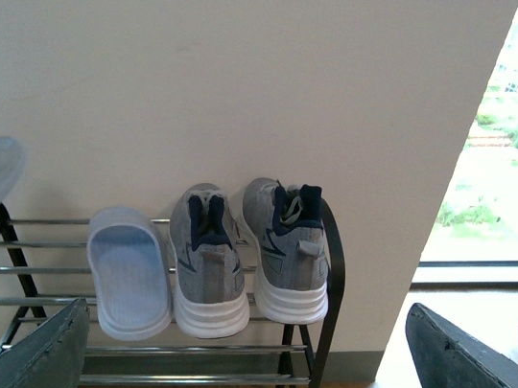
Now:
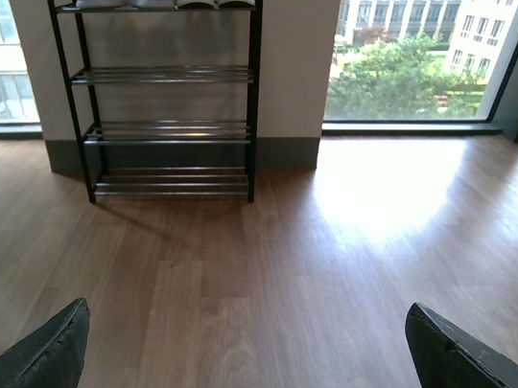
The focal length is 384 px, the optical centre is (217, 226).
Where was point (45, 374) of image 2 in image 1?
on the gripper
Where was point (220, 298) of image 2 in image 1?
hidden
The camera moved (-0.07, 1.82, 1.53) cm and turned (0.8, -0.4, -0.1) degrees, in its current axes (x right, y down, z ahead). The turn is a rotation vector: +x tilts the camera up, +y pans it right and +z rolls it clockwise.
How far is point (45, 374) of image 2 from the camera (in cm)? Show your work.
Match in image 1: it moves with the camera, so can't triangulate
Estimated depth: about 7.7 cm
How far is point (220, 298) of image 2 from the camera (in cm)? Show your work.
Match in image 1: hidden, so can't triangulate
Estimated depth: about 85.5 cm
